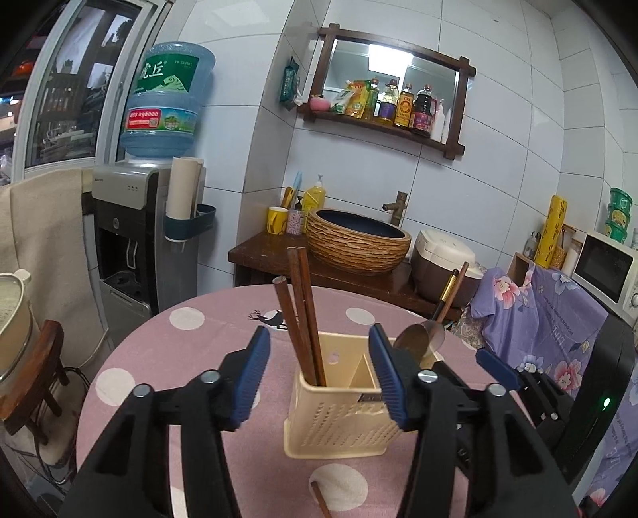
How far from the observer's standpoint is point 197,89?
1.751ft

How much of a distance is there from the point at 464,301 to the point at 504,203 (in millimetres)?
695

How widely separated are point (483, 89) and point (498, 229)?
74.3cm

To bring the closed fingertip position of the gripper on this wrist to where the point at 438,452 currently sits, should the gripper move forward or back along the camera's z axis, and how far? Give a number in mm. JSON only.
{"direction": "back", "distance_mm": 89}

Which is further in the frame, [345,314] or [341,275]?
[341,275]

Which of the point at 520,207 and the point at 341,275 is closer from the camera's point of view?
the point at 341,275

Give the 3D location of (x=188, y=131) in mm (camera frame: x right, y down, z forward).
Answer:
(-410, -423, 593)

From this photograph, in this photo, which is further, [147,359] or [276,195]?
[276,195]

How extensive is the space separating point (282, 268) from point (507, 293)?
769mm

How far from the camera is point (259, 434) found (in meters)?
0.25

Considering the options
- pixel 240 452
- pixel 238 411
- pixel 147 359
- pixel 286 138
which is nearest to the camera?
pixel 238 411

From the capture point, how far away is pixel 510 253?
1031 mm

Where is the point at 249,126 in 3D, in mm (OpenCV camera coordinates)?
(-226, -451, 670)

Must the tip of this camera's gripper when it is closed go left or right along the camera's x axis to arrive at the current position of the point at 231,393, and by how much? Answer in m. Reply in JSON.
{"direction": "left", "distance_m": 0.029}

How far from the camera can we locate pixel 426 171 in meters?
0.99

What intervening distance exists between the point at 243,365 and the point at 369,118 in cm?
106.5

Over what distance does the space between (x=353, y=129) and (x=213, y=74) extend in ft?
2.14

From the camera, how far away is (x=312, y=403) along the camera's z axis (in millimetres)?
172

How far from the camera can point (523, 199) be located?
91.7cm

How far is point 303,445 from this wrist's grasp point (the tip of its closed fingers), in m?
0.18

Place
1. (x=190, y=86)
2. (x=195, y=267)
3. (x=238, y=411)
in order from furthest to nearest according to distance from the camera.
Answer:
1. (x=195, y=267)
2. (x=190, y=86)
3. (x=238, y=411)

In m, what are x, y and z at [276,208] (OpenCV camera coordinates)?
(-0.185, -0.255, 1.026)

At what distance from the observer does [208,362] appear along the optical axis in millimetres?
335

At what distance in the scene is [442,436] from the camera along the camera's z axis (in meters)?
0.05

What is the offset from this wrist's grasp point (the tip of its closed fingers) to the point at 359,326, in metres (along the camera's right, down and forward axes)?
(0.087, 0.096, 0.393)

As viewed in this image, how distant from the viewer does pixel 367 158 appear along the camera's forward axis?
1.02 metres

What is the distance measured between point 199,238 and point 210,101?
1.682 feet
